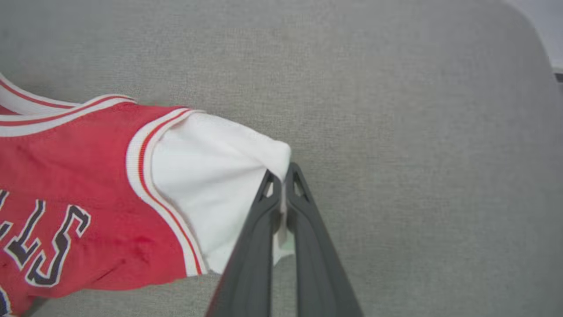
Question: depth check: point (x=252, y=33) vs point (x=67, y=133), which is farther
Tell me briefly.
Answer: Point (x=252, y=33), it's more distant.

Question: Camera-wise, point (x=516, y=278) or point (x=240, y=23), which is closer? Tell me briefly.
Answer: Point (x=516, y=278) is closer to the camera.

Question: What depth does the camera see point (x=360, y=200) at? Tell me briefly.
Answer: Its depth is about 0.192 meters.

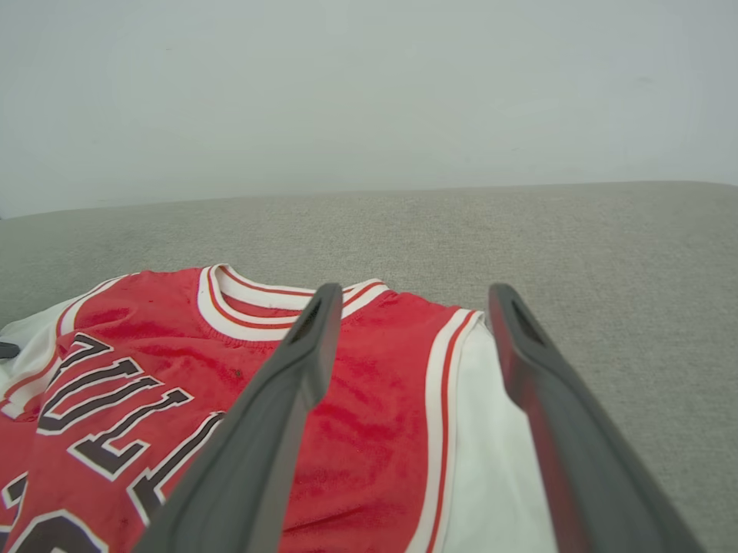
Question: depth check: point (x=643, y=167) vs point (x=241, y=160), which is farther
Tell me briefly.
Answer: Point (x=241, y=160), it's more distant.

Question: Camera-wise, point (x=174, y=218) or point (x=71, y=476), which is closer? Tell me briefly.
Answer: Point (x=71, y=476) is closer to the camera.

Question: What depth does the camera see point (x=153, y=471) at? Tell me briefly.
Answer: Its depth is about 0.184 meters.

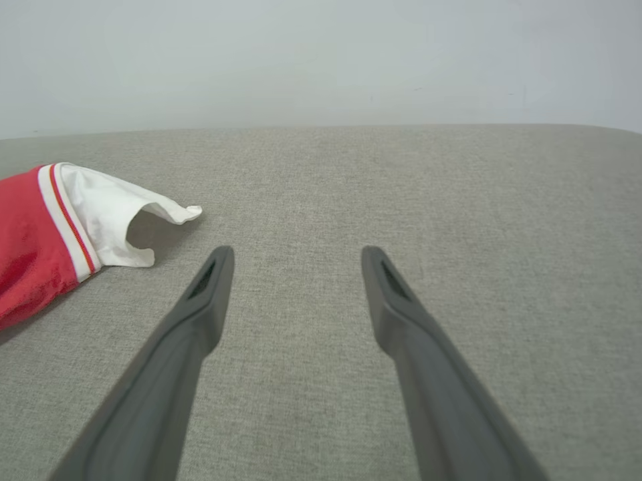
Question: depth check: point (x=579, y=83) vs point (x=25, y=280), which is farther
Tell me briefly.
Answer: Point (x=579, y=83), it's more distant.

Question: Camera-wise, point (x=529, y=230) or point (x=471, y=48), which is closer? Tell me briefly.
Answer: Point (x=529, y=230) is closer to the camera.

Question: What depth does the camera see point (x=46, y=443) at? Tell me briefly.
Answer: Its depth is about 0.163 meters.

